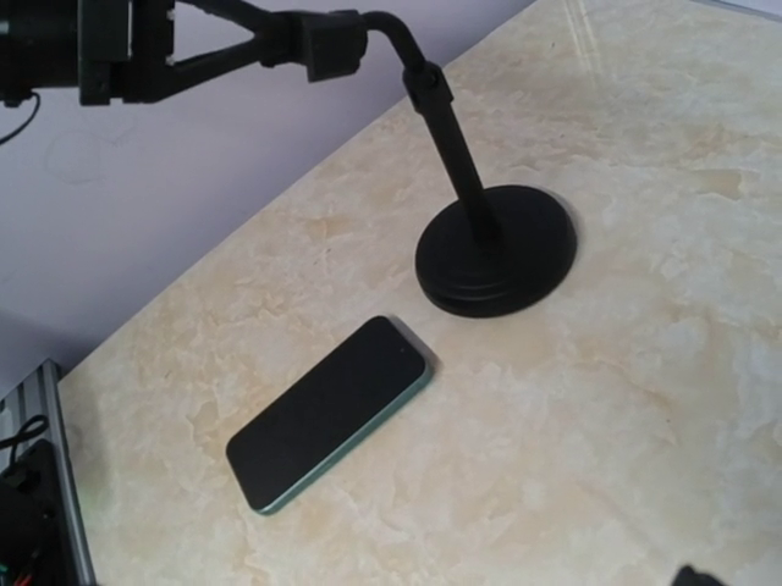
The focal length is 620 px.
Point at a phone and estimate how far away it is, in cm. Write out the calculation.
Location: (337, 403)
Opposite edges: (241, 486), (410, 341)
Size in the image = sqrt((410 - 241)^2 + (486 - 341)^2) = 223 px
Real size ≈ 14.5 cm
Depth = focal length * real size / size in the image = 620 * 14.5 / 223 = 40.3 cm
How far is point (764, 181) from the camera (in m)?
0.369
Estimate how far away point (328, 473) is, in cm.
37.9
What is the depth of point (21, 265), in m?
0.550
